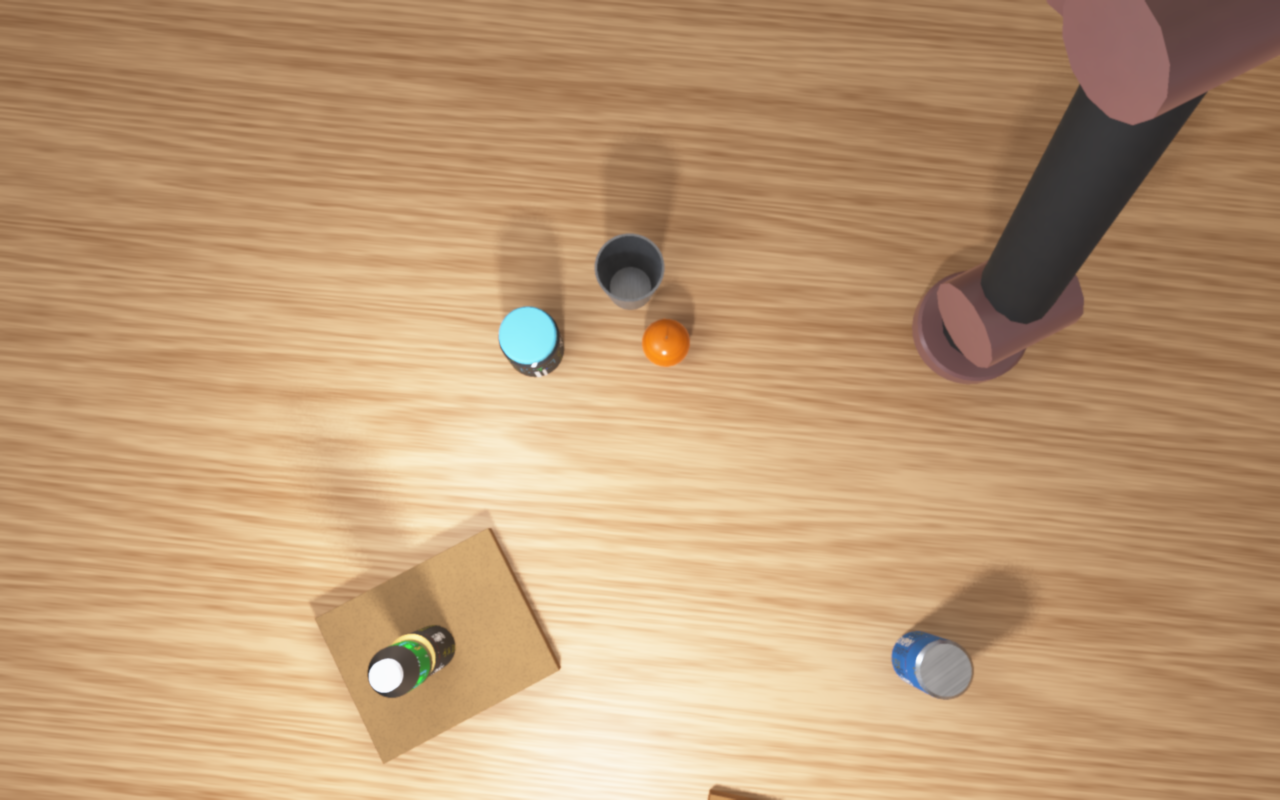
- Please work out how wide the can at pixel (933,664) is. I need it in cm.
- I'd say 6.3 centimetres.
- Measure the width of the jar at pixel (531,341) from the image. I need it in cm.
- 7.2 centimetres
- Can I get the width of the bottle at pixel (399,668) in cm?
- Somewhere near 4.8 centimetres.
